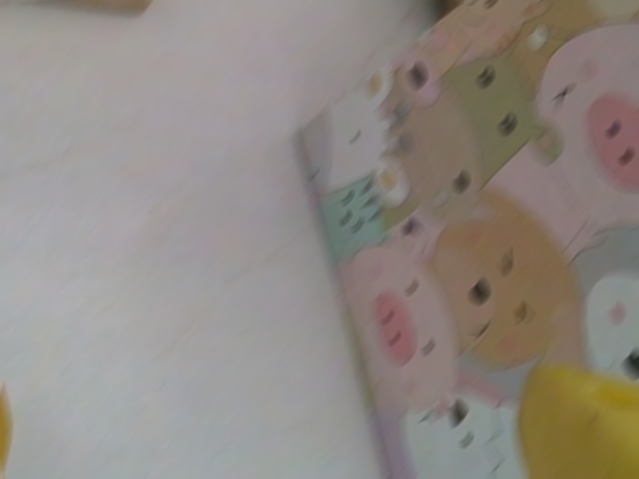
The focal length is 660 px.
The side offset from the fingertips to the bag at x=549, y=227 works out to 9.1 centimeters right.
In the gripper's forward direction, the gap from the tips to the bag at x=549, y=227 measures 10.5 centimeters.
